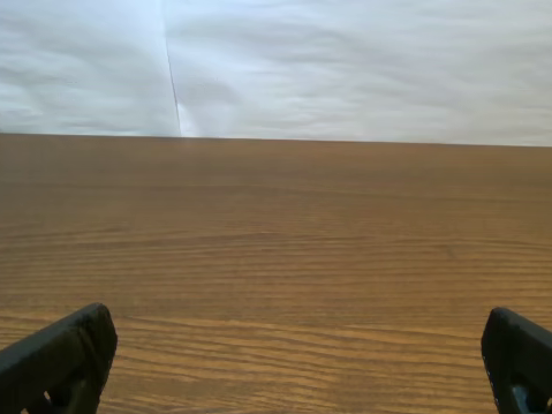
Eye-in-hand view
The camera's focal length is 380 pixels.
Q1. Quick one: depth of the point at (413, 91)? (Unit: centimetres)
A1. The point at (413, 91) sits about 58 cm away.

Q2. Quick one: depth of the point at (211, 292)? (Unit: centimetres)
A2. The point at (211, 292) sits about 34 cm away.

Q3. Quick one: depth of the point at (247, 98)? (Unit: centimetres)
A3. The point at (247, 98) sits about 62 cm away.

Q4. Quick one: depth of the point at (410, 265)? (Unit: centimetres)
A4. The point at (410, 265) sits about 36 cm away.

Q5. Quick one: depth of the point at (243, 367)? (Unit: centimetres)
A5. The point at (243, 367) sits about 28 cm away.

